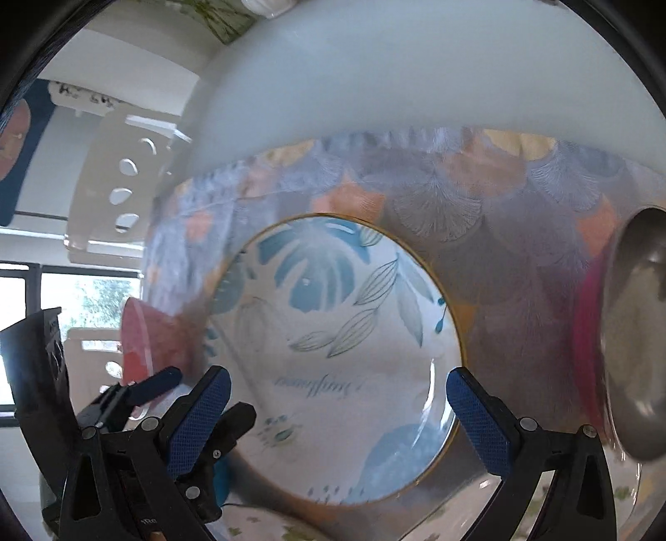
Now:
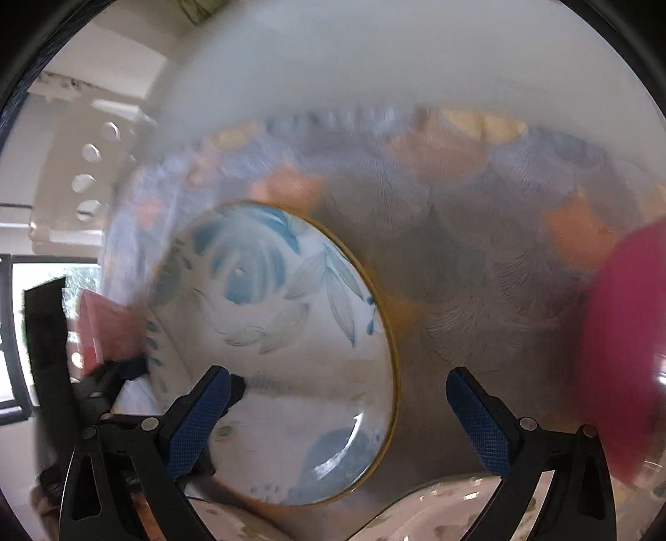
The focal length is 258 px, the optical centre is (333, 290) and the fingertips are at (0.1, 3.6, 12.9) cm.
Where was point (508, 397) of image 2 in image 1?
[553, 390]
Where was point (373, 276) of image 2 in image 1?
[439, 280]
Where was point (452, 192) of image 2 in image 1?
[498, 204]
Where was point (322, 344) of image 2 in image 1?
[389, 345]
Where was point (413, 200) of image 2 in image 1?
[467, 212]
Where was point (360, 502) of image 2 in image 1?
[418, 498]
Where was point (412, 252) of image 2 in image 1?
[468, 259]
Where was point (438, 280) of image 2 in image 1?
[491, 284]
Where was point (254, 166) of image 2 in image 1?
[314, 181]
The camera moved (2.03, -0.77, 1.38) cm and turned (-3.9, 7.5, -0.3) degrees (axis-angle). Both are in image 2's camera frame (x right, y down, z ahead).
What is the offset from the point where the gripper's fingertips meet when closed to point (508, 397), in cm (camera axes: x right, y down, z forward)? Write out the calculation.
Same point in image 1: (553, 390)
Lens distortion: too large to triangulate
Estimated depth: about 11.6 cm
Right of the camera: about 10.3 cm
Down from the camera: about 6.3 cm
From the fingertips = (right, down, depth) - fingertips = (10.3, 6.3, 11.6) - (0.1, 3.6, 12.9) = (10.2, 2.7, -1.3) cm
Would the fingertips close on that exact spot? no
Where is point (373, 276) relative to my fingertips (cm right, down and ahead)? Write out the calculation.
Same point in image 1: (439, 280)
Lens distortion: too large to triangulate
Estimated depth: about 14.6 cm
Right of the camera = (x - centre x) * depth / focal length = (373 - 333) * 14.6 / 258 = 2.3 cm
Down from the camera = (y - centre y) * depth / focal length = (276 - 290) * 14.6 / 258 = -0.8 cm
From the fingertips = (right, down, depth) - fingertips = (2.3, -0.8, 14.6) - (0.1, 3.6, 12.9) = (2.2, -4.4, 1.7) cm
Would the fingertips close on that exact spot? no
